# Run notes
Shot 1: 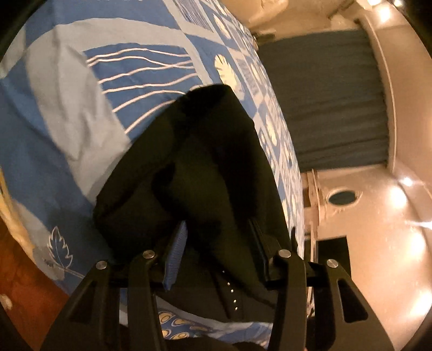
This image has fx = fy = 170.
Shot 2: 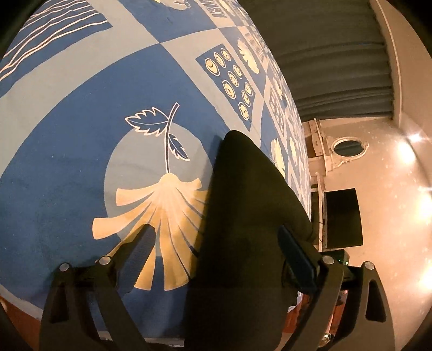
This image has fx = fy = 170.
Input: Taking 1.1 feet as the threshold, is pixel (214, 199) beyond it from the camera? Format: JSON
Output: {"value": false}
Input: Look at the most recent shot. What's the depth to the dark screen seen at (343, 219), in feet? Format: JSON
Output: {"value_ft": 5.1}
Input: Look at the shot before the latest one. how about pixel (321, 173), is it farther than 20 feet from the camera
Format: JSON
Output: {"value": false}
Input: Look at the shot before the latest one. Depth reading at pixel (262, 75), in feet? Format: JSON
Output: {"value_ft": 3.0}
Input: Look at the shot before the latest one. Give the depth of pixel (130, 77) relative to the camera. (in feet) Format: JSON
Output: {"value_ft": 0.3}
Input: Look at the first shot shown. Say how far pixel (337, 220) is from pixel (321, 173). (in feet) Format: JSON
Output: {"value_ft": 4.0}
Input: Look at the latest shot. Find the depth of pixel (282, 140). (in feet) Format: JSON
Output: {"value_ft": 1.6}
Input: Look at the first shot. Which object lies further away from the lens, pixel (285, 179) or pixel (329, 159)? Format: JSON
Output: {"value": "pixel (329, 159)"}
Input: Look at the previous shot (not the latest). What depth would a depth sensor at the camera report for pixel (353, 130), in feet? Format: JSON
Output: {"value_ft": 7.5}
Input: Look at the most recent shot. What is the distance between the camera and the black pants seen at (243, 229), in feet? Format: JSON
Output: {"value_ft": 0.5}
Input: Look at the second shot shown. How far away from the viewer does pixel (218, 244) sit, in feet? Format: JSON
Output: {"value_ft": 0.4}
